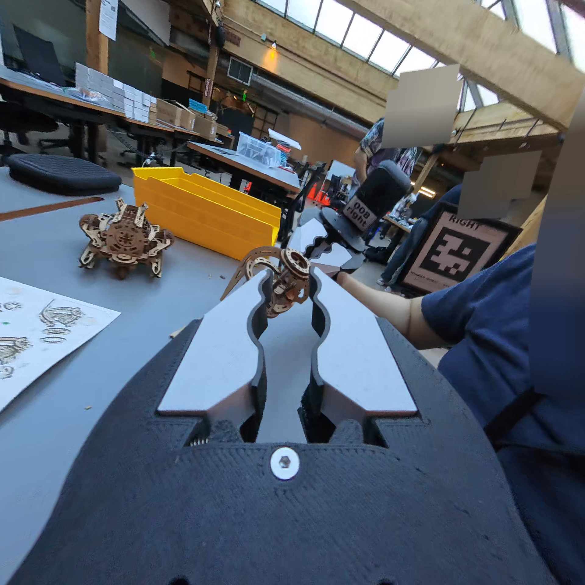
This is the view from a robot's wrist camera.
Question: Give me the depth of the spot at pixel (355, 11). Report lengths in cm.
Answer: That's 323.7 centimeters.

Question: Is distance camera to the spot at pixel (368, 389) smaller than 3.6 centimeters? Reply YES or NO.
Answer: NO.

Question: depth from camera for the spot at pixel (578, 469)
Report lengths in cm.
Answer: Looks like 20.5 centimeters.

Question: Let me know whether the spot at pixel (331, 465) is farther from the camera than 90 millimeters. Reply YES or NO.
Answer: NO.

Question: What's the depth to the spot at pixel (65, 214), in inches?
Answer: 16.9 inches or so.

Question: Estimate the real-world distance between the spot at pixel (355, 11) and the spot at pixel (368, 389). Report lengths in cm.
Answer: Around 496.4 centimeters, point to point.

